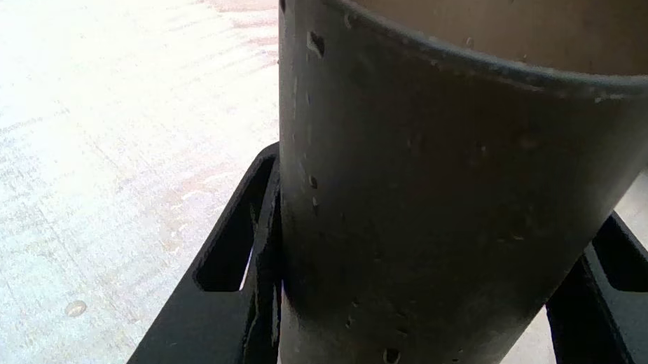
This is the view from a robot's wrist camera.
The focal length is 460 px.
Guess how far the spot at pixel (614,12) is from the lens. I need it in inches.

3.3 inches.

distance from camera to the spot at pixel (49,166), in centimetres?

17.8 centimetres.

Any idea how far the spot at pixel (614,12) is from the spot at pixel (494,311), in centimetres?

6.3 centimetres.

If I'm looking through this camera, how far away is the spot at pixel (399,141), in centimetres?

5.5 centimetres.

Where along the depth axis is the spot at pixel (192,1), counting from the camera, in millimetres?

295 millimetres.

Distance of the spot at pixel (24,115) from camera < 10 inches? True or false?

True.

